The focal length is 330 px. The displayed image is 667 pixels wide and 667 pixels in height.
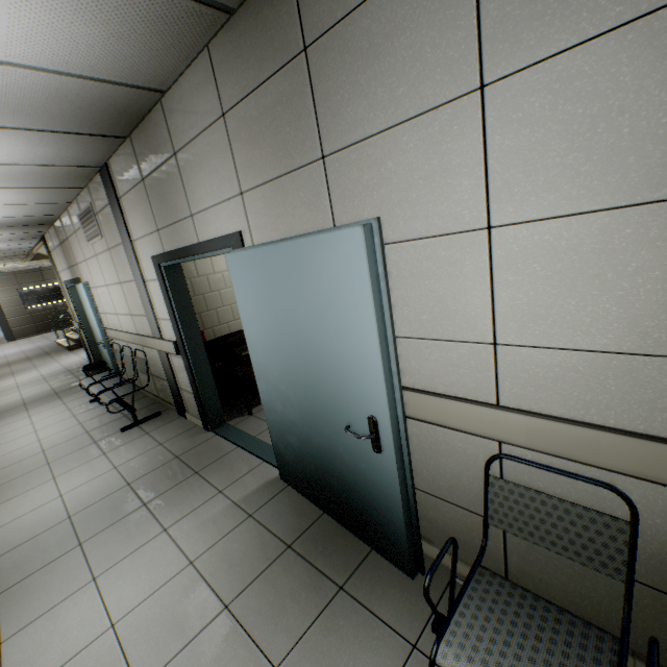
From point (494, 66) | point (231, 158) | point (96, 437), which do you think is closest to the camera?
point (494, 66)

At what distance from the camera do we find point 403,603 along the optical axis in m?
1.88

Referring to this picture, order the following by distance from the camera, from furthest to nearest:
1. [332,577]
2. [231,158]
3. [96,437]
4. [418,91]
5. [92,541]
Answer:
[96,437] → [92,541] → [231,158] → [332,577] → [418,91]

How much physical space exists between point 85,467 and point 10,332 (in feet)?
59.4

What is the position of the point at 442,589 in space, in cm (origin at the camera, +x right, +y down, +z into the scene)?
(63, 147, 192)

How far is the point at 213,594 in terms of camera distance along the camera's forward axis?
6.95ft

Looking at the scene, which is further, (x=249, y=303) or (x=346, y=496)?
(x=249, y=303)

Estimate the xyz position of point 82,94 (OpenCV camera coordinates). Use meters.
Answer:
(-1.77, -1.69, 2.35)

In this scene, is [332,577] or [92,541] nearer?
[332,577]

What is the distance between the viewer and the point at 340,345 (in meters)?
1.81

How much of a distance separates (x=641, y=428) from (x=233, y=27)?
2757 mm

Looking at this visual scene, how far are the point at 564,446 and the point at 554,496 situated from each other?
0.77 ft

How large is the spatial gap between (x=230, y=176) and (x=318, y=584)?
2.74 metres

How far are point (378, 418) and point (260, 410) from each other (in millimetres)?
3097

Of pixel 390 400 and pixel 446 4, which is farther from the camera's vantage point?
pixel 390 400

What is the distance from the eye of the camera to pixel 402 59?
134 cm

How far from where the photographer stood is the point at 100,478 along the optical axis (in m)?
3.59

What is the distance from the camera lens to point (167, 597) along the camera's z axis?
2152 mm

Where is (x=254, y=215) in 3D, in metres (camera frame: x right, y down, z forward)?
(-0.54, -0.81, 2.29)

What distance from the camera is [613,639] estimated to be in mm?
1204

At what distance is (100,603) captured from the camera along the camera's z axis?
7.18 ft

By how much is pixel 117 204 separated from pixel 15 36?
2379 mm

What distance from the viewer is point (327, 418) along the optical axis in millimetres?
2125
